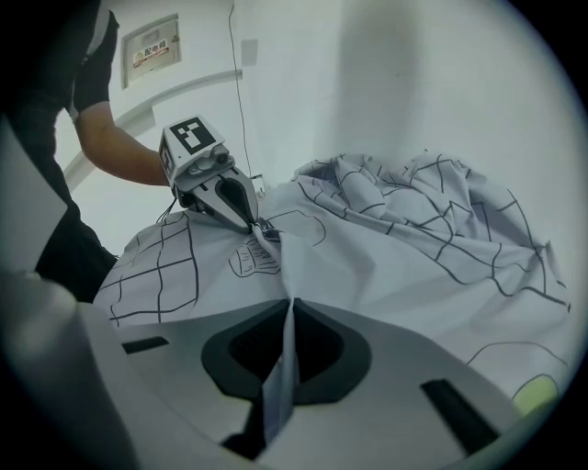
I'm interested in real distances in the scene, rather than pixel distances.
**Question:** Between pixel column 367, row 218 and pixel column 176, row 165, what's the distance? Use a full sentence.
**Answer:** distance from pixel column 367, row 218 to pixel column 176, row 165 is roughly 254 millimeters

**Question:** In this picture, how far from the camera is pixel column 213, row 250? Use a full sentence.
**Answer:** The distance from the camera to pixel column 213, row 250 is 181 millimeters.

**Question:** What's the z-distance of pixel column 201, row 195 from the camera? Use a full sentence.
**Answer:** The camera is separated from pixel column 201, row 195 by 174 millimeters.

**Question:** How far from the camera would you say pixel column 397, row 177 is? Use a full sentence.
**Answer:** The scene depth at pixel column 397, row 177 is 210 millimeters.

